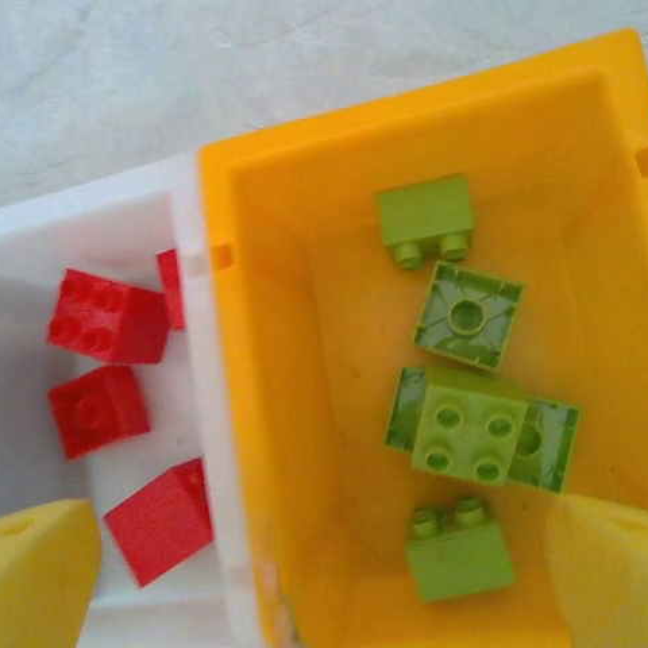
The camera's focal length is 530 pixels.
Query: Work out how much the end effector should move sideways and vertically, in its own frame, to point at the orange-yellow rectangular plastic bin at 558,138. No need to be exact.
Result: Go 7 cm right and 5 cm up.
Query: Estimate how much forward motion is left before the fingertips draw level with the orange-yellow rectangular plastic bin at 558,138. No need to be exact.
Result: 9 cm from the fingertips.
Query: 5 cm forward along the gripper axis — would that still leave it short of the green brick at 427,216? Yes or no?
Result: yes
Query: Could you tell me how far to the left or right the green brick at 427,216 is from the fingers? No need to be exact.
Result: Should be 4 cm right.
